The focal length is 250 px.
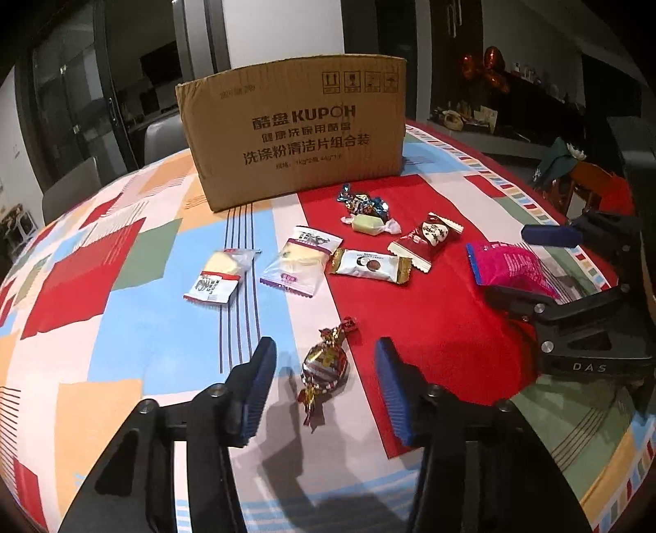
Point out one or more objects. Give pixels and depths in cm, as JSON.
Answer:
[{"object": "pale green candy", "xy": [371, 224], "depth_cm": 20.8}, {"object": "gold foil-wrapped candy", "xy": [324, 365], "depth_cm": 12.1}, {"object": "cardboard box", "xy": [295, 131], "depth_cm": 21.9}, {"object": "patterned tablecloth", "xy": [123, 287], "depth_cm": 19.4}]

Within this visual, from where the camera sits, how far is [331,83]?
0.614ft

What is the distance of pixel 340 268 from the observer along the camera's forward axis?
0.181 m

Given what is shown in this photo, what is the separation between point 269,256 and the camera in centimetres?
20.4

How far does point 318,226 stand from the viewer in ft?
0.741

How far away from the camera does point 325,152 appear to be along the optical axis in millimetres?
245

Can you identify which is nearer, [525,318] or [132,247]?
[525,318]

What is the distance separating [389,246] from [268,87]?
181 millimetres

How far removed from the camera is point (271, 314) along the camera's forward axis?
0.164 meters

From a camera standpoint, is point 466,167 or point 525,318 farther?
point 466,167

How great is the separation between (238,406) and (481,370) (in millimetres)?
133

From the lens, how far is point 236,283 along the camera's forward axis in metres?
0.177

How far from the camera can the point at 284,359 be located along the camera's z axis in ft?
0.464

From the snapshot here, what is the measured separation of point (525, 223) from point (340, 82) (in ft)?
0.817

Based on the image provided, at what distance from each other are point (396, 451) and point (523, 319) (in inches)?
4.16

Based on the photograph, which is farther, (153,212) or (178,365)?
(153,212)

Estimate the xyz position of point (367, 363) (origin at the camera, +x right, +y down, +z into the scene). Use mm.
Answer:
(24, 48, 136)

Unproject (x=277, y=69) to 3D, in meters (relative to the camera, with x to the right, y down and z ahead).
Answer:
(-0.043, -0.188, 0.166)
